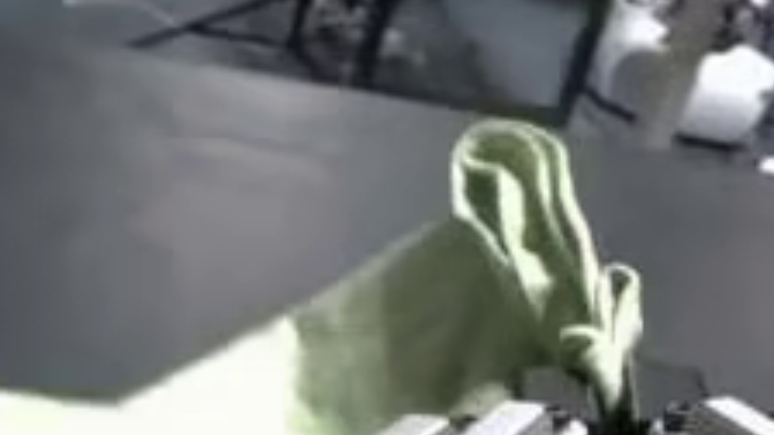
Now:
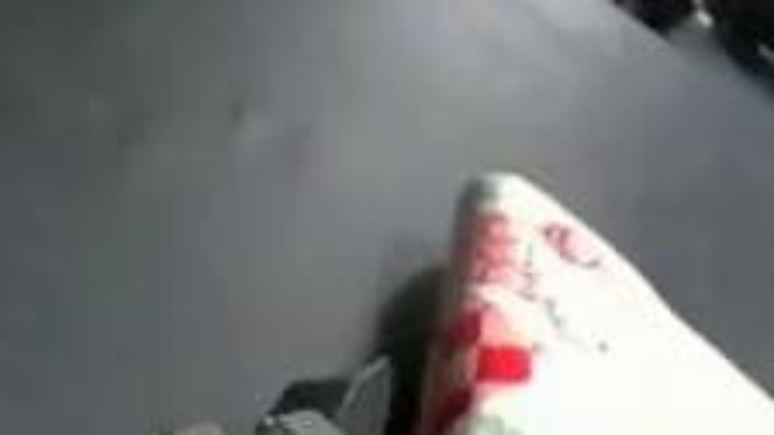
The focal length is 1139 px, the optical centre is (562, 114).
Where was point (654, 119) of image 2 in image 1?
[105, 136]
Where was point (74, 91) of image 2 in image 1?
out of view
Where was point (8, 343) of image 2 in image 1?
out of view
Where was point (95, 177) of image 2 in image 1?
out of view
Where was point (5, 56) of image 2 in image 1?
out of view
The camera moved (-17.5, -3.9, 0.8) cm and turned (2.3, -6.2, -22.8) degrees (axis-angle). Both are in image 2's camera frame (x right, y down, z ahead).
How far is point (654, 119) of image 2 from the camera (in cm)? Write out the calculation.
Same point in image 1: (105, 136)
Lens distortion: small
Corrected for the turn = (105, 136) rotated by (-2.3, 6.2, 22.8) degrees = (257, 30)
Shift in x = 257 − 654 = -397 px
Pixels from centre = 257 − 562 = -305 px
Depth = (focal length × move right − pixels from centre × move ahead) / shift = (1139 × (-17.5) − (-305) × 0.8) / (-397) = (-19932.5 − (-244)) / (-397) = -19688.5 / (-397) = 49.6 cm
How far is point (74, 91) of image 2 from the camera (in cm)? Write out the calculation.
Same point in image 1: out of view, so can't triangulate
Estimated depth ≈ 25.7 cm
